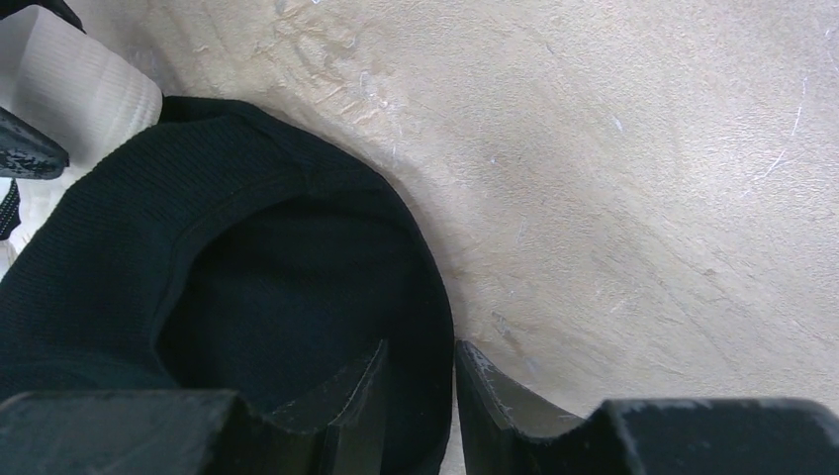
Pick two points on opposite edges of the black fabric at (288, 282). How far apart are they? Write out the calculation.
Real size ≈ 13.6 cm
Edge pixels: (35, 234), (449, 313)
Apparent size = √((449 − 35)² + (313 − 234)²) = 421 px
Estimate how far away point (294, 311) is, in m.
0.157
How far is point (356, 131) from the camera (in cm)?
14.9
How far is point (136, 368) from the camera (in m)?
0.168
